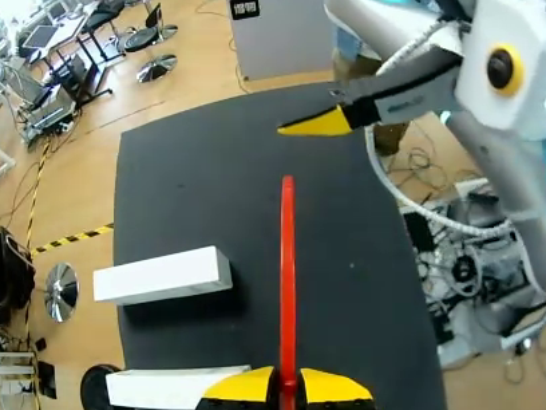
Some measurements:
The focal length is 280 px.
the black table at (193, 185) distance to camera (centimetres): 67.7
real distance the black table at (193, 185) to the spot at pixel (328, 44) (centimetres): 152.9
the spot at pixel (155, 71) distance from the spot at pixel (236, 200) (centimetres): 208.1
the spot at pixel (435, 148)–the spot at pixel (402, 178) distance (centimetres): 38.3
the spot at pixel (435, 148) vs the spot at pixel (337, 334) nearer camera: spot at pixel (337, 334)
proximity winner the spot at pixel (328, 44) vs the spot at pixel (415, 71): spot at pixel (415, 71)
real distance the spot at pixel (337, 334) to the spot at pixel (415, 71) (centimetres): 50.1
